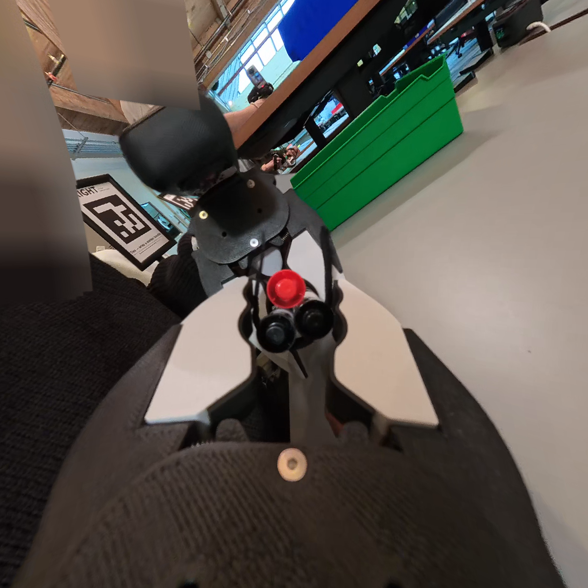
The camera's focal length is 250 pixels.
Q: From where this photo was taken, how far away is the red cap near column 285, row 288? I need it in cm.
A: Approx. 11.4 centimeters.
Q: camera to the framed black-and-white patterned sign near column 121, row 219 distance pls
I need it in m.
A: Approx. 0.815 meters.
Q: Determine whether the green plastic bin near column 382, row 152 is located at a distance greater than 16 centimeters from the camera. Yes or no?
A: Yes.
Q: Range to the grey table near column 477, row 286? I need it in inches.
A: Approx. 6.9 inches.
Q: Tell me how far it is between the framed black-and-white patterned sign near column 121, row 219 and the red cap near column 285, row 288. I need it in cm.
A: Approx. 93.4 centimeters.
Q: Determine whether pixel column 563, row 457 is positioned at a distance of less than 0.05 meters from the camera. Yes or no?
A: No.
